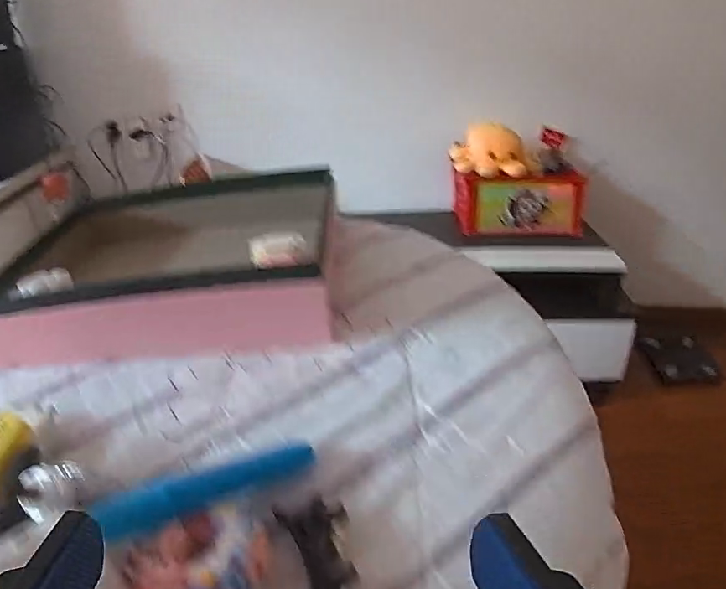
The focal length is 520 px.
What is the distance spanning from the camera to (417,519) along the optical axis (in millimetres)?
203

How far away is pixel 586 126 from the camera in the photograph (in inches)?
53.10

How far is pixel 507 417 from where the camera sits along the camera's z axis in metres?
0.256

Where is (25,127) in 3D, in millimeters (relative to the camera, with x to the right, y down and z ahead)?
(-902, -511, 1168)

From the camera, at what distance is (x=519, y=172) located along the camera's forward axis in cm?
119.8

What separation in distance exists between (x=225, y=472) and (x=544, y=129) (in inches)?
55.18

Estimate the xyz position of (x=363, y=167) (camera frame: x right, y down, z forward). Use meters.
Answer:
(0.008, -0.357, 1.423)

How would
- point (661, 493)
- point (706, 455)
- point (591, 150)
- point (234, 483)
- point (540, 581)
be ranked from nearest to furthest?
point (540, 581) → point (234, 483) → point (661, 493) → point (706, 455) → point (591, 150)

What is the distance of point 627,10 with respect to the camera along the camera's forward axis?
117.7cm

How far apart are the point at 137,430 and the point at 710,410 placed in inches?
60.12

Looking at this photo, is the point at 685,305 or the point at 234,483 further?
the point at 685,305

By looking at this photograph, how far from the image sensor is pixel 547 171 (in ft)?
4.191

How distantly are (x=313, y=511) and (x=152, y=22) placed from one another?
143.0 centimetres

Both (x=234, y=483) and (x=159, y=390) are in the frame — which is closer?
(x=234, y=483)

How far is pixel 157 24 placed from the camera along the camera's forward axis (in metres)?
1.213

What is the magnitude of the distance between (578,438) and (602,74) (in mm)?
1384

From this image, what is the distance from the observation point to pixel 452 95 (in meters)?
1.328

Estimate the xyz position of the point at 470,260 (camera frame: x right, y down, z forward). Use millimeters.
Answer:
(89, -29, 424)

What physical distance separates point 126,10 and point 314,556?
1.491m

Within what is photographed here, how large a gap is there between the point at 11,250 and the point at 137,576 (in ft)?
3.971

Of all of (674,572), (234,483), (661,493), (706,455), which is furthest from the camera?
(706,455)

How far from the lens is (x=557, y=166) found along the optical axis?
130.6cm

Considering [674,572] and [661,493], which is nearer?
[674,572]
